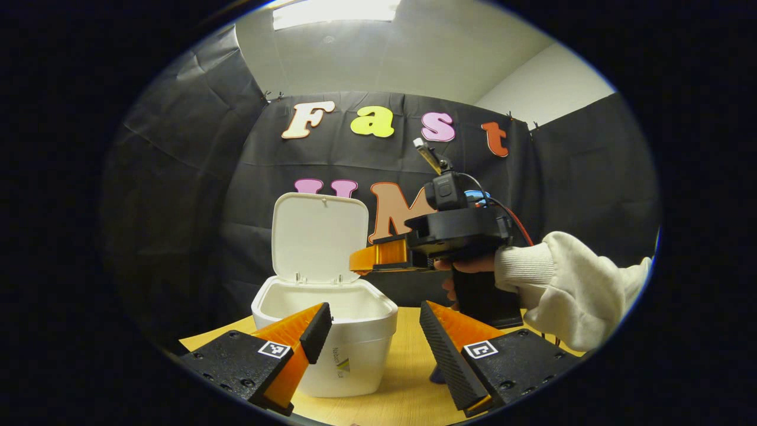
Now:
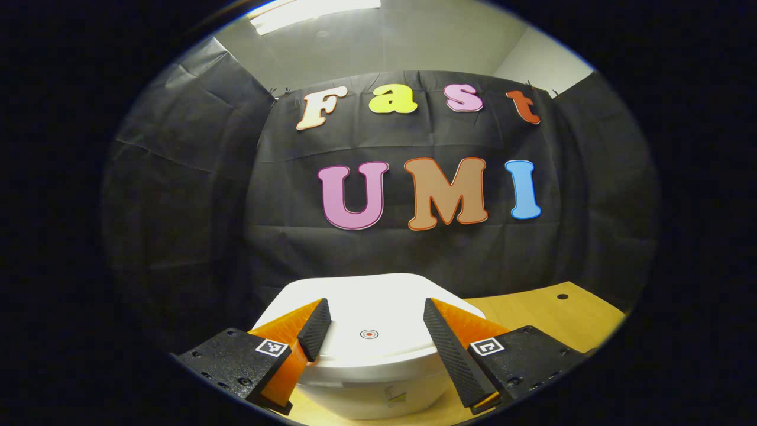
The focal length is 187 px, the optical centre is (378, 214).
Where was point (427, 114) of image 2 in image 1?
[401, 140]
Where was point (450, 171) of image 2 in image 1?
[410, 197]
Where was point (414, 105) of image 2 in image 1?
[391, 130]
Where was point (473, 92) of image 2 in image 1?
[449, 122]
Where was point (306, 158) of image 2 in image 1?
[285, 166]
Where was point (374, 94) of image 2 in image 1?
[357, 114]
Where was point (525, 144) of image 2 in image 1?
[488, 175]
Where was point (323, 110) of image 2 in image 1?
[308, 122]
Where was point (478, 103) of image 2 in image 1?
[451, 133]
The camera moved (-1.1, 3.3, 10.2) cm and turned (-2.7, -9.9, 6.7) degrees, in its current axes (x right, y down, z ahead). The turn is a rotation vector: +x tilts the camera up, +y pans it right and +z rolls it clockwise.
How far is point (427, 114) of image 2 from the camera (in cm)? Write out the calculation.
Same point in image 1: (401, 140)
Lens distortion: too large to triangulate
Estimated depth ≈ 68.4 cm
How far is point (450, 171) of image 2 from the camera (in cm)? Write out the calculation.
Same point in image 1: (410, 197)
Lens distortion: too large to triangulate
Estimated depth ≈ 64.9 cm
